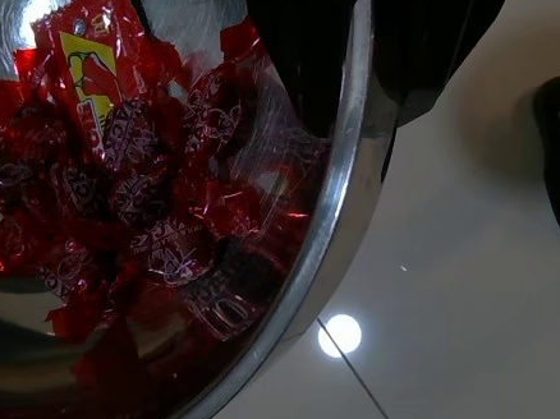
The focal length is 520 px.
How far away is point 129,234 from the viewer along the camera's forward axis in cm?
14.6

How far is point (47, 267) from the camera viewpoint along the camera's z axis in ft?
0.53

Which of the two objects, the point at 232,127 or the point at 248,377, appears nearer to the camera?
the point at 248,377

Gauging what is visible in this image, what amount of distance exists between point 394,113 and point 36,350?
0.439 ft

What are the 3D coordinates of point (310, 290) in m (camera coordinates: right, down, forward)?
(0.005, 0.012, 0.079)

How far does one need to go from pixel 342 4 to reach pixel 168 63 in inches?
3.54

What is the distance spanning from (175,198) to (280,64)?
2.93 inches

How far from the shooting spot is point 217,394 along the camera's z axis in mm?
88

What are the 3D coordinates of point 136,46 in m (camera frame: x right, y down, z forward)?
(-0.040, -0.046, 0.146)

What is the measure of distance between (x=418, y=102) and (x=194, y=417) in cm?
6.4

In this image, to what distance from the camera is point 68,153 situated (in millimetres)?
152

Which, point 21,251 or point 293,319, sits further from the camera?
point 21,251

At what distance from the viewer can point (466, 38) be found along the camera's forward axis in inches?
2.66

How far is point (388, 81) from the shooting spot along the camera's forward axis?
2.91 inches

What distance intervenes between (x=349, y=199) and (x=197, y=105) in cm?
7.6

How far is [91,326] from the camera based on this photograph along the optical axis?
0.16 meters

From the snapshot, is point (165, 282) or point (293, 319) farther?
point (165, 282)

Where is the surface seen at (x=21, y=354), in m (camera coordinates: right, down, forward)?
(-0.076, 0.043, 0.160)

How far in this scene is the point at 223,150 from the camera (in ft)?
0.44

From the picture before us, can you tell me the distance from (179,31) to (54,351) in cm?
10.0

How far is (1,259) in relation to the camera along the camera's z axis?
0.554 ft
